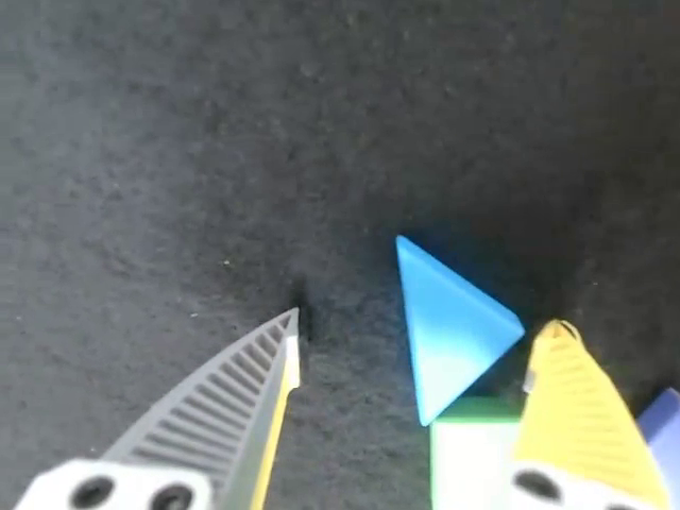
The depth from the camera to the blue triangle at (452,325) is 10 cm.
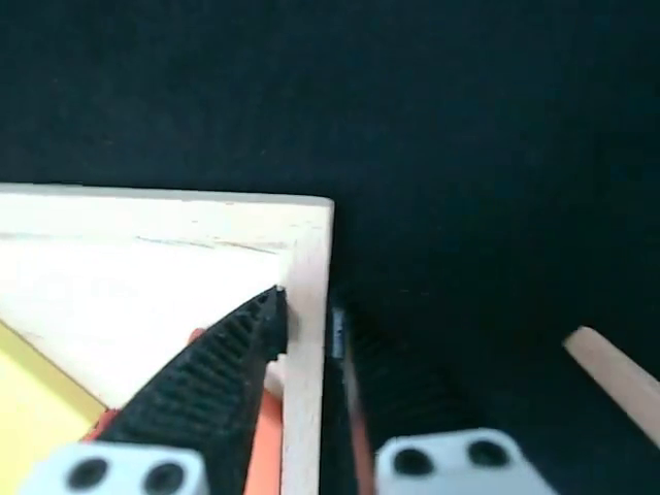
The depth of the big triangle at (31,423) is 13 cm.
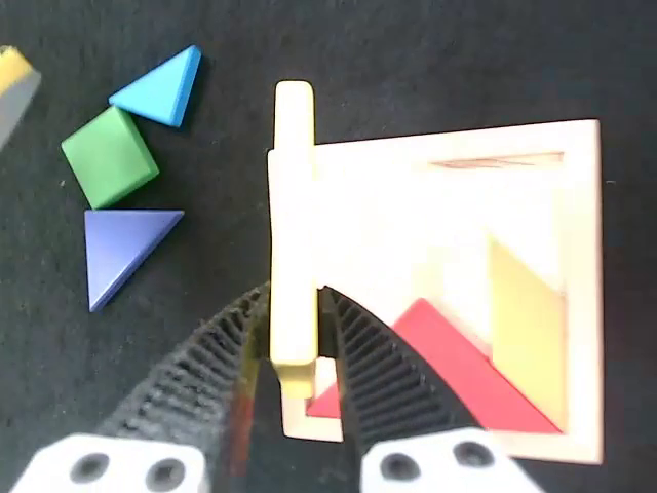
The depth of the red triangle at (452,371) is 18 cm.
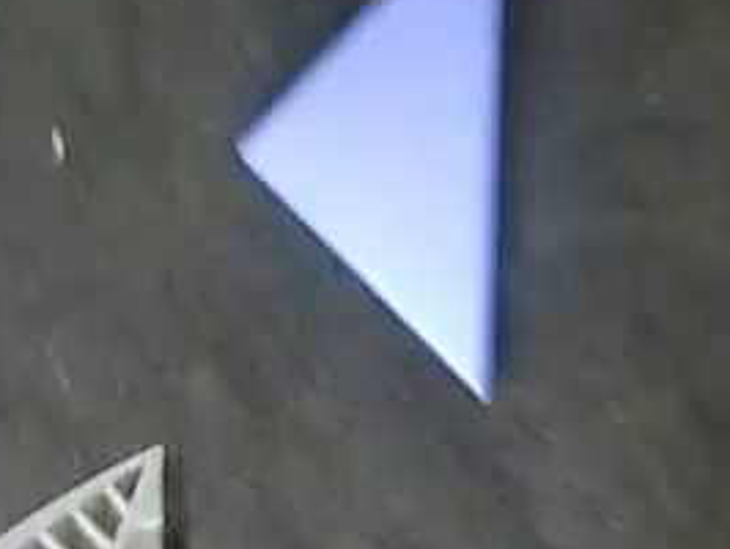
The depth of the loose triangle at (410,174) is 17 cm.
